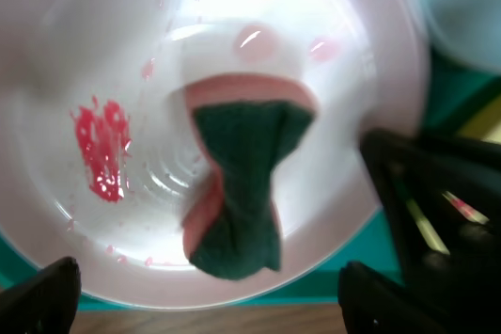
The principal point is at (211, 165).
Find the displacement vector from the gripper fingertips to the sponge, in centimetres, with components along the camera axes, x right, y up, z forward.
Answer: (1.5, 4.6, 1.5)
